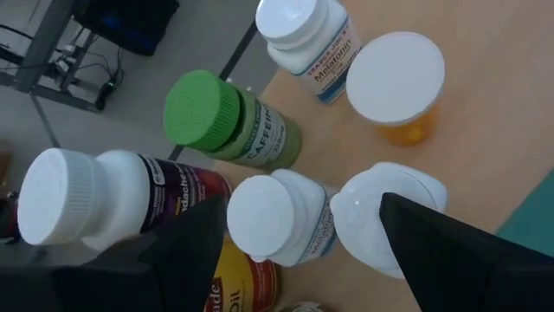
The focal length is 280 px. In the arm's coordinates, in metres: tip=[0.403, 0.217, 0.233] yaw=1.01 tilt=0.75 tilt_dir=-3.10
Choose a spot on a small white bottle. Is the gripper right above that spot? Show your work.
Small white bottle: pixel (280, 217)
Spot straight below the gripper: (336, 212)
Gap right in the picture ≈ -0.017 m
Gap up in the picture ≈ -0.003 m
Picture right, in the arm's axes = (cos(yaw), sin(yaw)) = (cos(1.01), sin(1.01)) = (0.532, 0.847)
Picture up, in the arm's axes = (-sin(yaw), cos(yaw)) = (-0.847, 0.532)
Move = gap right × picture right + gap up × picture up = -0.017 × (0.532, 0.847) + (-0.003) × (-0.847, 0.532) = (-0.007, -0.016) m
New position = tip + move = (0.403, 0.217) + (-0.007, -0.016) = (0.396, 0.201) m
Length of the move = √((-0.007)² + (-0.016)²) = 0.017 m
Lined up (within 0.02 m)? 0.017 < 0.02, so yes
